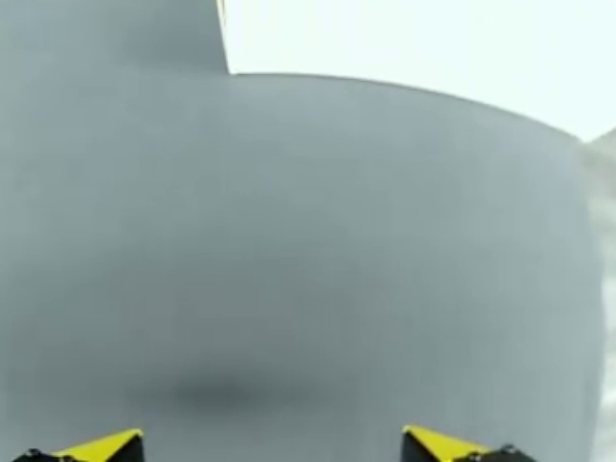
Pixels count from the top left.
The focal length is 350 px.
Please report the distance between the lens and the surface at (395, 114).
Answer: approximately 26.0 cm
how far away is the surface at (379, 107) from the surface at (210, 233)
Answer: approximately 15.7 cm
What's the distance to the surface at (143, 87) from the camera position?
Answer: approximately 24.2 cm
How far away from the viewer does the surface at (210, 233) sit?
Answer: approximately 21.4 cm
